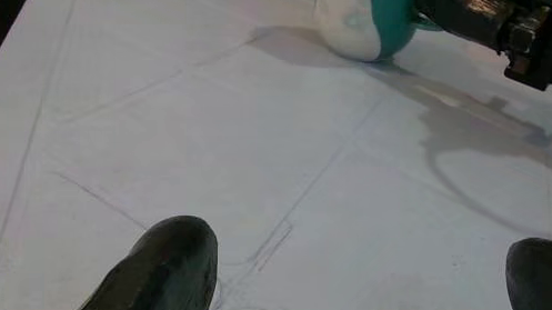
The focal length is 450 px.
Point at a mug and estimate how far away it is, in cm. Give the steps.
Pixel: (362, 9)
Edges: (314, 7), (412, 7)
Apparent size = 412 - 314 = 98 px
Physical size ≈ 6.4 cm
Depth = focal length × physical size / apparent size = 450 × 6.4 / 98 = 29.4 cm
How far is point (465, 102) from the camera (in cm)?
29.7
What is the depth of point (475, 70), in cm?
35.7
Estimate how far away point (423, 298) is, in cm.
15.5
